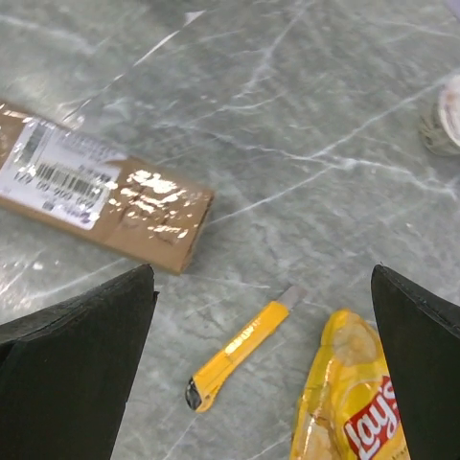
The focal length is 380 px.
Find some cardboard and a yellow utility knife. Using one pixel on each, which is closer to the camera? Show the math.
Cardboard: at (75, 184), depth ~ 28.4 cm
Yellow utility knife: at (207, 380), depth ~ 34.9 cm
Depths: 28.4 < 34.9
Closer to the camera: cardboard
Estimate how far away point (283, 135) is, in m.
0.413
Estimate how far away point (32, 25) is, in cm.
35.5
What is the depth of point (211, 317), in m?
0.370
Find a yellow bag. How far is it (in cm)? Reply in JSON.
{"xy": [348, 419], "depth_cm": 37.1}
